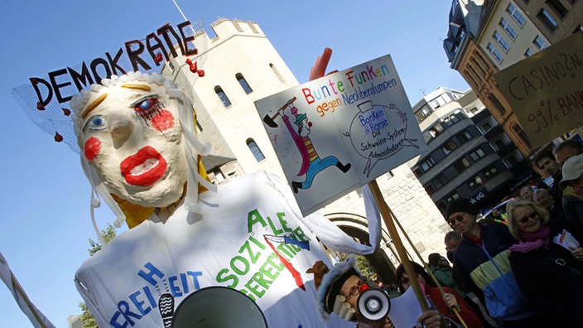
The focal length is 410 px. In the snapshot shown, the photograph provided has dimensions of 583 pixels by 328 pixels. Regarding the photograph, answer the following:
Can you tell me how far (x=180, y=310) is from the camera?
6.88 feet

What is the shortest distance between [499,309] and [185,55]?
318cm

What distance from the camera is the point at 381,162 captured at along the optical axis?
2.54 metres

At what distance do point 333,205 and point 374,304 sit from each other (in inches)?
499

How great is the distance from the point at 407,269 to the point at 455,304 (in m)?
0.63

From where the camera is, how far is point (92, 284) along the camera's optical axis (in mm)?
2703

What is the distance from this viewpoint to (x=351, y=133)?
256 cm

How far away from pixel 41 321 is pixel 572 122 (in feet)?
16.2

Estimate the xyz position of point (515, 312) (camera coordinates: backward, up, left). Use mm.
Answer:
(-2971, -1089, -1641)

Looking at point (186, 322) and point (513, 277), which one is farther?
point (513, 277)

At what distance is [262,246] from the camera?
2738mm

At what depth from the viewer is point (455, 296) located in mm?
2756

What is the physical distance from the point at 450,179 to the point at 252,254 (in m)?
41.1

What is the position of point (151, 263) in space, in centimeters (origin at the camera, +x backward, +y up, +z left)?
(-272, -67, 94)

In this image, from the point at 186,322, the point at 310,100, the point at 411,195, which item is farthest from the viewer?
the point at 411,195

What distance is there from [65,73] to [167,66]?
994 mm

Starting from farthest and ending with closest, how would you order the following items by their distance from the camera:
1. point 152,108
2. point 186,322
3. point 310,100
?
point 152,108
point 310,100
point 186,322

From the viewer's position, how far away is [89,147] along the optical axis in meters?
2.88

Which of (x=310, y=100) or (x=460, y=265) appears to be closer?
(x=310, y=100)

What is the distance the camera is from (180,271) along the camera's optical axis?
2.67m

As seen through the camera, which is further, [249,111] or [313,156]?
[249,111]

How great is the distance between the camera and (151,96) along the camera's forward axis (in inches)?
119

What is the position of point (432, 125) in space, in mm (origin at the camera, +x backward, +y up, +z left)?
(-44250, 4202, -15409)
